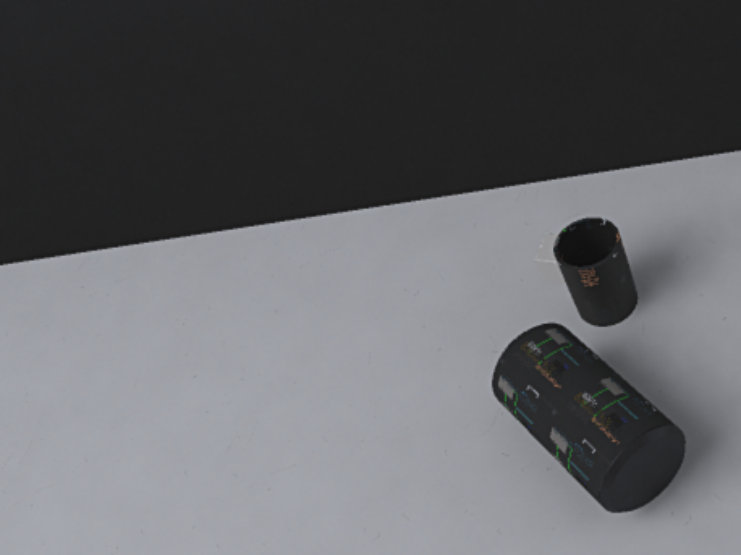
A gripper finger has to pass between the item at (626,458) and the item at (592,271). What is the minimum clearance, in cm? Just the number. 3.1
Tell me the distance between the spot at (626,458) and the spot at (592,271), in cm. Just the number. 14.6
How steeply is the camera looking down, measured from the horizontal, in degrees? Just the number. 44
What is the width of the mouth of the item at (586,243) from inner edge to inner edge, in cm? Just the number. 4.0
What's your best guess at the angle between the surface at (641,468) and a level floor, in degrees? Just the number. 90
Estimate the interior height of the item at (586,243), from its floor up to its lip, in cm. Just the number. 6.0
